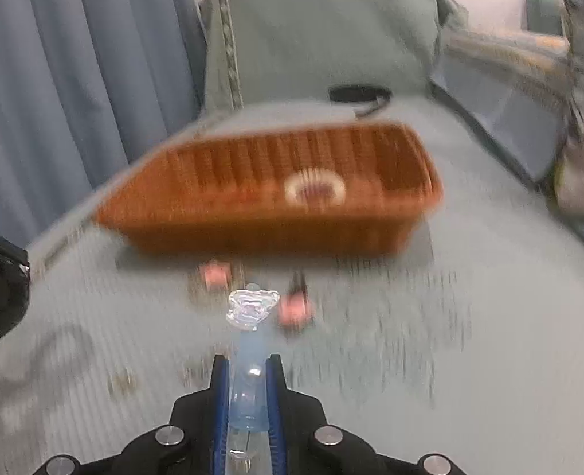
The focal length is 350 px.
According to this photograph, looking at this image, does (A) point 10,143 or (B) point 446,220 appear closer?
(B) point 446,220

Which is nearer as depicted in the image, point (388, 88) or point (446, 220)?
point (446, 220)

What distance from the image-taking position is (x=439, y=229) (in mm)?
308

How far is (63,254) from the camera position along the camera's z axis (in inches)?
14.57

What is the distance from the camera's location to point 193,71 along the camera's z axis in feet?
3.794

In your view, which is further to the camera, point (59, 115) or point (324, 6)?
point (324, 6)

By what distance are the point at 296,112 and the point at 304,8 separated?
0.435 metres

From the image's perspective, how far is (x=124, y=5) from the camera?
70.0 cm

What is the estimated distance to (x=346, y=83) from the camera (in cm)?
101.7

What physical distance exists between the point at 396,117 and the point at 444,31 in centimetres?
50.6

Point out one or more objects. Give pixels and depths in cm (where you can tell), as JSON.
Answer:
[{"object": "clear bow", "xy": [250, 312]}, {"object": "basket", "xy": [364, 237], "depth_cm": 25.2}, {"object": "bracelet", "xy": [314, 191]}]

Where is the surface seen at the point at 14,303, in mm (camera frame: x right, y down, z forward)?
(-153, 32, 149)

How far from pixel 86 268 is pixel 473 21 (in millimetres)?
1391

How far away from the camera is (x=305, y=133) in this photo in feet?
1.258

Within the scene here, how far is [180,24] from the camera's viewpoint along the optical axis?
3.472 feet

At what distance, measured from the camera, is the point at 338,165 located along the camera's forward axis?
0.384 metres

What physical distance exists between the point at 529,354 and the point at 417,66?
39.51 inches

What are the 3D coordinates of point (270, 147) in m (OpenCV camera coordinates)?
(-0.022, -0.103, 0.395)
